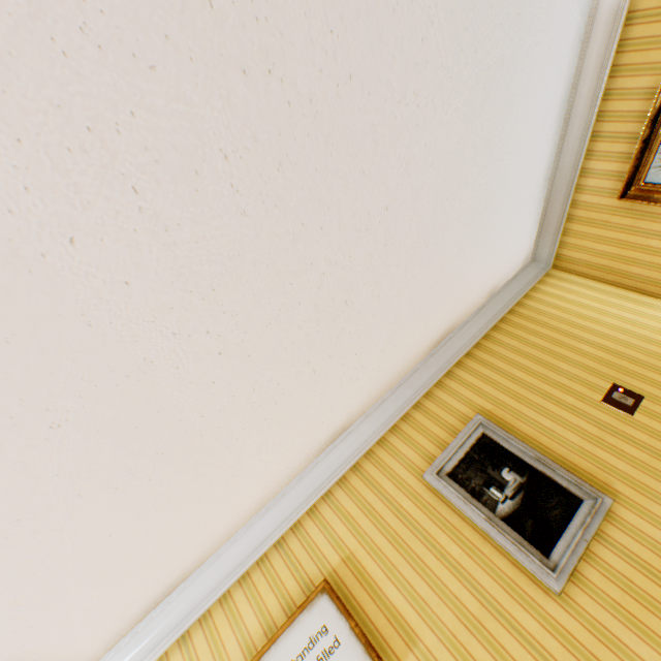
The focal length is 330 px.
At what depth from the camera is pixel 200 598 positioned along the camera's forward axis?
7.62ft

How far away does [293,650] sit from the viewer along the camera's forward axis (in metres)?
2.00

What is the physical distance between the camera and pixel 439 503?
2477mm

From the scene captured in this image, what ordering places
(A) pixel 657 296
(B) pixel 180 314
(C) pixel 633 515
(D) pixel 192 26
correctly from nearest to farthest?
1. (D) pixel 192 26
2. (B) pixel 180 314
3. (C) pixel 633 515
4. (A) pixel 657 296

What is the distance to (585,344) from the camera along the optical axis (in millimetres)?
3184

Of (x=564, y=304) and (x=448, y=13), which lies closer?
(x=448, y=13)

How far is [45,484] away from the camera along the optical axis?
1.44 m

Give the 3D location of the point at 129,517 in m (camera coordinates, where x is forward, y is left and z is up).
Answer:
(1.82, 1.10, -1.03)

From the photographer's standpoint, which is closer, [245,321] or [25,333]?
[25,333]

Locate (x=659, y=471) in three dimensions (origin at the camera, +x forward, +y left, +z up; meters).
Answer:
(2.33, -2.32, -0.99)

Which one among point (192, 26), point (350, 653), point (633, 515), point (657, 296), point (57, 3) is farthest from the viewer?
point (657, 296)

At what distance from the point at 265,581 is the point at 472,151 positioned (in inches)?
135

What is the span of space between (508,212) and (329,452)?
2792 mm

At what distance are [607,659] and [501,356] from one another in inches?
84.2

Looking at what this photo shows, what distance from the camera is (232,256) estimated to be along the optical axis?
1.54 meters

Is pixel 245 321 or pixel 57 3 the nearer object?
pixel 57 3

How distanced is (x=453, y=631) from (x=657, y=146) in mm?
3926

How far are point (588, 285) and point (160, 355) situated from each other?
14.2 feet

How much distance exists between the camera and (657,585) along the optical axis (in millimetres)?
1938

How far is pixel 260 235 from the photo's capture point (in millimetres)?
1590

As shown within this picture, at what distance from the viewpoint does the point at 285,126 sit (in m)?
1.44

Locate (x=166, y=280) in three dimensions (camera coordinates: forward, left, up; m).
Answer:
(1.40, 0.69, 0.21)

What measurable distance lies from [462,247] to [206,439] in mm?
2507
